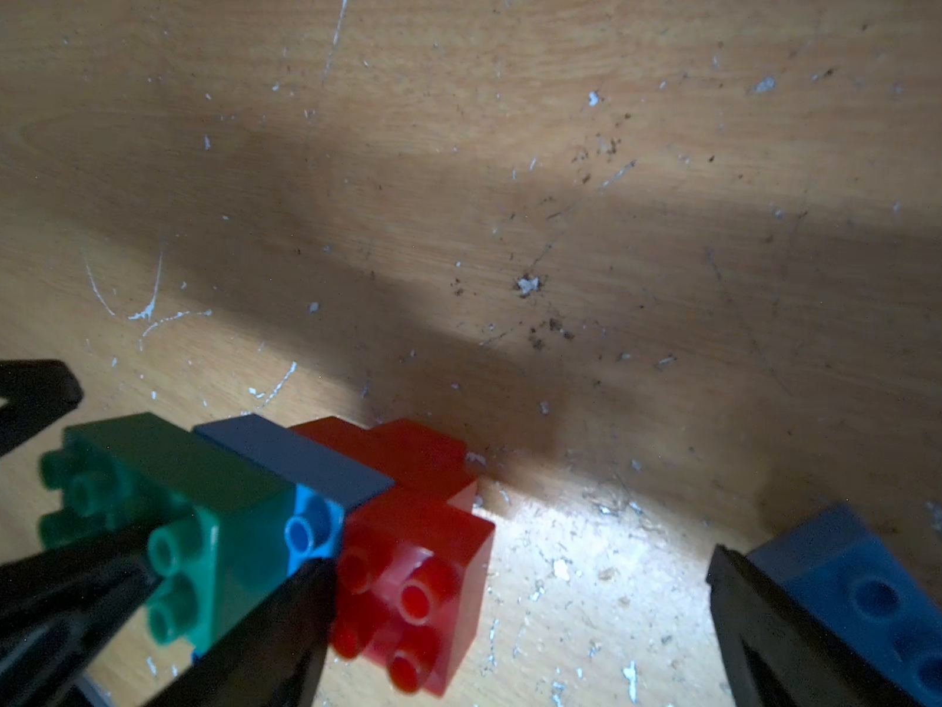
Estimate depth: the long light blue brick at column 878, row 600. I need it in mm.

84 mm

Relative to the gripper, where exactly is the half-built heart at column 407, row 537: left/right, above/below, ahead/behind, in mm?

24 mm left, 15 mm up, 2 mm back

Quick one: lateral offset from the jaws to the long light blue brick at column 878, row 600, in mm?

77 mm right

